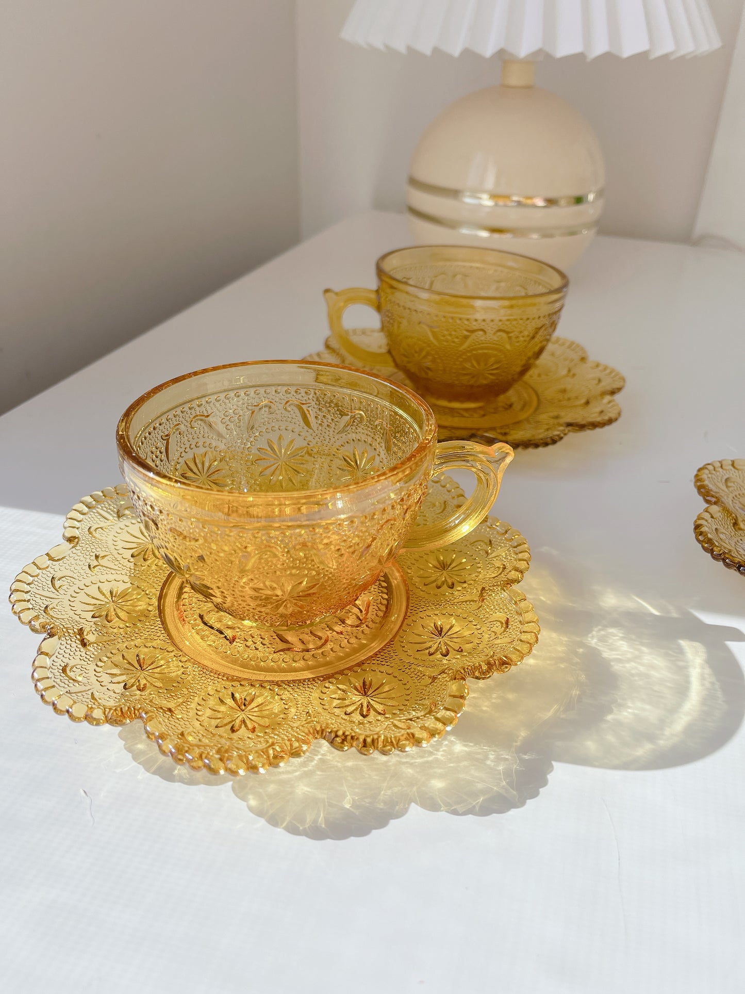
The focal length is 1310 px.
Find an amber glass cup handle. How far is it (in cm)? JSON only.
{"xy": [478, 499], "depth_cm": 43.8}
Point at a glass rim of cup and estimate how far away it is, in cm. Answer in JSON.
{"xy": [274, 496], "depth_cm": 37.4}
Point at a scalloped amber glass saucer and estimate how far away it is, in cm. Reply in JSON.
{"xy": [260, 668], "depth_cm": 40.3}
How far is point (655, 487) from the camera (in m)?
0.544
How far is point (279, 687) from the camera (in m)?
0.394
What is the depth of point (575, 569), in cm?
48.3
